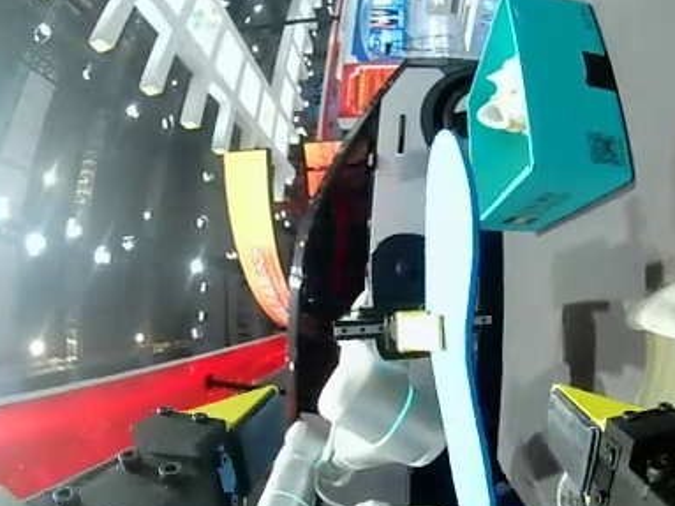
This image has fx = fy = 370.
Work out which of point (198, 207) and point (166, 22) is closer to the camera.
point (166, 22)
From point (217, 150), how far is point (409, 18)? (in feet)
15.0
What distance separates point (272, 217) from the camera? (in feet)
22.6
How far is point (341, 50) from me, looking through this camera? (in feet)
23.2
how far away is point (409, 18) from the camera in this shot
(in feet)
20.7
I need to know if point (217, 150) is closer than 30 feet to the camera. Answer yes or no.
Yes
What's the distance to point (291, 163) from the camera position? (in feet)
24.3
